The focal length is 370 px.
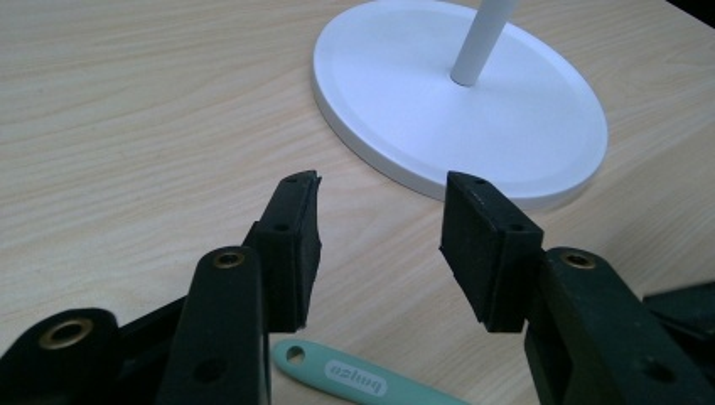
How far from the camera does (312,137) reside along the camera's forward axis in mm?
215

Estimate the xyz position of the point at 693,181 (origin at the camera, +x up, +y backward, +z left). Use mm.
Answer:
(15, -252, -234)

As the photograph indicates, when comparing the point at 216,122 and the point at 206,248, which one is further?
the point at 216,122

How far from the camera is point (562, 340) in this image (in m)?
0.070

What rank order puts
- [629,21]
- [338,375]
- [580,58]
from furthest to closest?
1. [629,21]
2. [580,58]
3. [338,375]

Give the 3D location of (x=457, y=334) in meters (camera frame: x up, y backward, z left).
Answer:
(-0.059, -0.162, -0.045)

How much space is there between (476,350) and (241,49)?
0.767ft

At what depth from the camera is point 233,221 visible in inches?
6.93

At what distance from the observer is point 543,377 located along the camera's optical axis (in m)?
0.070

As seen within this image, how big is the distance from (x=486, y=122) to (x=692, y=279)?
14.4cm

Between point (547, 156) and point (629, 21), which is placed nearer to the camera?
point (547, 156)

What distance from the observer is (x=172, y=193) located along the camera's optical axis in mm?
179

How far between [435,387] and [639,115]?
279 mm

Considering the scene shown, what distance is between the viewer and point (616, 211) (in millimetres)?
222

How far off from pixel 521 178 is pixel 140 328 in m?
0.201

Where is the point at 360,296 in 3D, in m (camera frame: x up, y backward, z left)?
(-0.042, -0.165, -0.001)

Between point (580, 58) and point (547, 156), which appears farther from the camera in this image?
point (580, 58)

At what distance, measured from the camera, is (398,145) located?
20.7 centimetres

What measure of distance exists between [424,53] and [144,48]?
0.190 meters

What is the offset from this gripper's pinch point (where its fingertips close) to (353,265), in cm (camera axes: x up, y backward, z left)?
(-2.2, -6.0, 1.2)

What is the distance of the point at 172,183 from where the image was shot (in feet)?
0.599

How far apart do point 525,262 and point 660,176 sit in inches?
9.59

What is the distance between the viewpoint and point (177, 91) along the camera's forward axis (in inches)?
8.61

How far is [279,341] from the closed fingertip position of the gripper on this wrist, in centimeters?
7.0

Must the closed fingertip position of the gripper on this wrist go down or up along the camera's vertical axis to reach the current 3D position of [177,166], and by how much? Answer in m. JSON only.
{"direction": "up", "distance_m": 0.026}

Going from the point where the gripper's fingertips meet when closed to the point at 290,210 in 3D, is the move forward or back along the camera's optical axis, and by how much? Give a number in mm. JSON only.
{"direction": "back", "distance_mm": 29}

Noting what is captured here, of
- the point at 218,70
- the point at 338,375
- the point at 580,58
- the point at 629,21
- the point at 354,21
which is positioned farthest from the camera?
the point at 629,21
